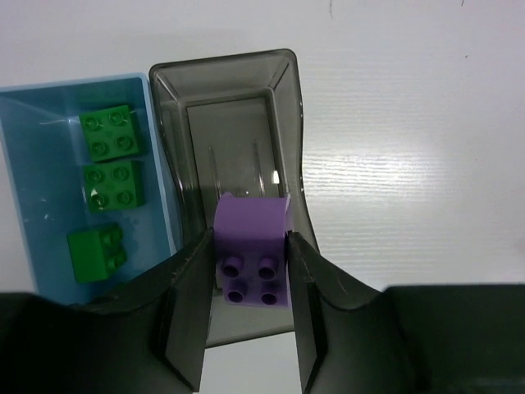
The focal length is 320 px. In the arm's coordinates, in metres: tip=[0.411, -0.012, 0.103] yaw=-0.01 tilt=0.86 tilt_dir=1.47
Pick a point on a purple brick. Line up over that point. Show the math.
Purple brick: at (251, 254)
Where the gripper would land: (251, 237)
Error right in the picture ≈ -0.001 m
Error up in the picture ≈ -0.005 m
Picture right, in the arm's axes = (cos(yaw), sin(yaw)) = (cos(-0.01), sin(-0.01)) = (1.000, -0.010)
Picture up, in the arm's axes = (-sin(yaw), cos(yaw)) = (0.010, 1.000)
Move = error right × picture right + error up × picture up = -0.001 × (1.000, -0.010) + (-0.005) × (0.010, 1.000) = (-0.001, -0.005) m
Target = tip + move = (0.411, -0.012) + (-0.001, -0.005) = (0.410, -0.017) m
Distance to move = √((-0.001)² + (-0.005)²) = 0.005 m
Lined up to begin with (within 0.02 m)? 0.005 < 0.02, so yes
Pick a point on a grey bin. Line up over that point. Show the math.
Grey bin: at (234, 131)
Where the gripper would land: (251, 237)
Error right in the picture ≈ -0.006 m
Error up in the picture ≈ 0.066 m
Picture right, in the arm's axes = (cos(yaw), sin(yaw)) = (cos(-0.01), sin(-0.01)) = (1.000, -0.010)
Picture up, in the arm's axes = (-sin(yaw), cos(yaw)) = (0.010, 1.000)
Move = error right × picture right + error up × picture up = -0.006 × (1.000, -0.010) + 0.066 × (0.010, 1.000) = (-0.005, 0.066) m
Target = tip + move = (0.411, -0.012) + (-0.005, 0.066) = (0.406, 0.054) m
Distance to move = √((-0.005)² + 0.066²) = 0.066 m
Lined up to begin with (within 0.02 m)? 0.066 ≥ 0.02, so no
